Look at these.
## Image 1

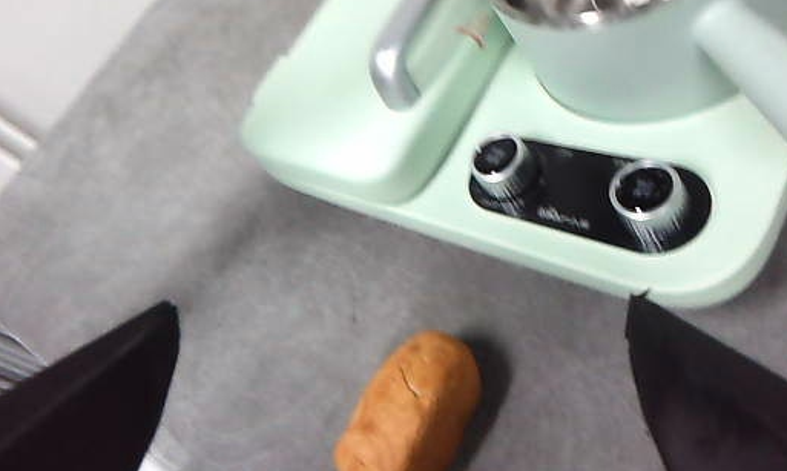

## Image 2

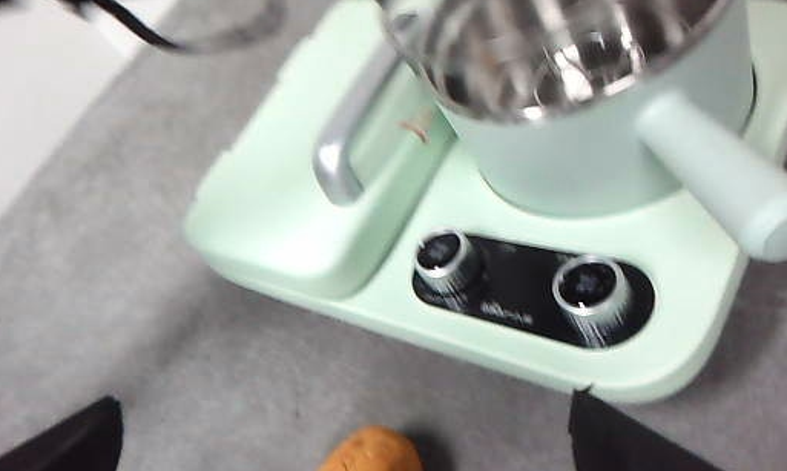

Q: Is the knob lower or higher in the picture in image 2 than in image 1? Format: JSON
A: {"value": "lower"}
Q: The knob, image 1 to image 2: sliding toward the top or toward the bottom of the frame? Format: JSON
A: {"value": "toward the bottom"}
